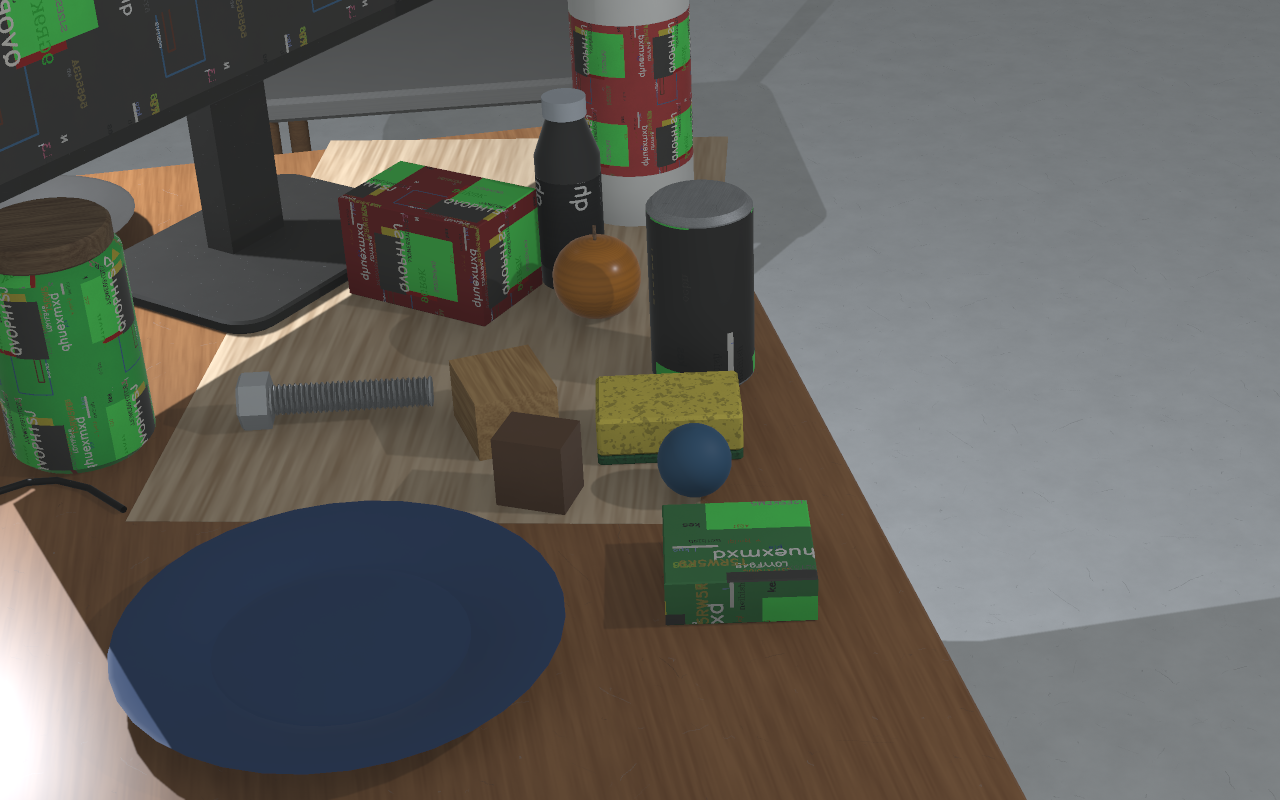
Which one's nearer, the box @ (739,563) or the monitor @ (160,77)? The box
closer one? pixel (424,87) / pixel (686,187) Pixel (686,187)
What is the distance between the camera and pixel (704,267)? About 117.2cm
